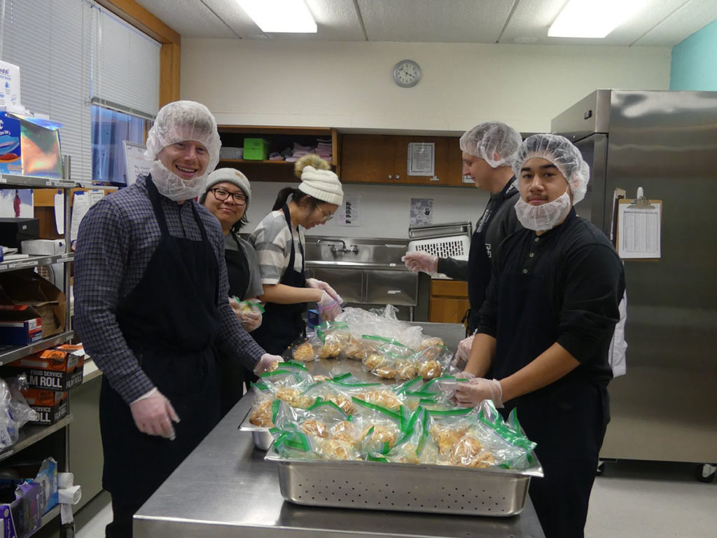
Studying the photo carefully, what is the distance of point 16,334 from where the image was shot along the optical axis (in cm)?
200

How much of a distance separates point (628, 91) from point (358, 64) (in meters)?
2.57

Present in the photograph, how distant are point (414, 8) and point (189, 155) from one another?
3.08 m

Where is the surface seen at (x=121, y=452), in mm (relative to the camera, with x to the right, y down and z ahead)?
(-640, 496, 1570)

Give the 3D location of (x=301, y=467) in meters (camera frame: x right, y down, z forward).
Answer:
(-0.10, 0.36, 1.05)

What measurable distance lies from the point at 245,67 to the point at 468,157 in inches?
126

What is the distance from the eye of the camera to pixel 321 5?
413 centimetres

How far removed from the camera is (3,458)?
1930mm

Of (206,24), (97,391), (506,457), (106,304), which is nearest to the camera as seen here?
(506,457)

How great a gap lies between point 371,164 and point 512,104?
4.36ft

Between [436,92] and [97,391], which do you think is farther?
[436,92]

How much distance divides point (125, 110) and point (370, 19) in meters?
1.97

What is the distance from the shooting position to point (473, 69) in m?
4.96

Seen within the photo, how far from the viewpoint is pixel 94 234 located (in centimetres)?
143

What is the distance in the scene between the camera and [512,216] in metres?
2.19

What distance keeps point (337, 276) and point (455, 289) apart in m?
1.00

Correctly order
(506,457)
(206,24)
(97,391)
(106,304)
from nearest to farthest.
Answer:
(506,457) → (106,304) → (97,391) → (206,24)

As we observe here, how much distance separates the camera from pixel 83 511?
260cm

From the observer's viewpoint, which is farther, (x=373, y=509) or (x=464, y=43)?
(x=464, y=43)

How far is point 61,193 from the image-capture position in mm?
2732

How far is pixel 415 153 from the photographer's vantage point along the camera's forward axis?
5332mm

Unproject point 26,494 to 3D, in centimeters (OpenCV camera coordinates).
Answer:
(-114, 78, 201)

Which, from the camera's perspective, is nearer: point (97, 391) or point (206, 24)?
point (97, 391)
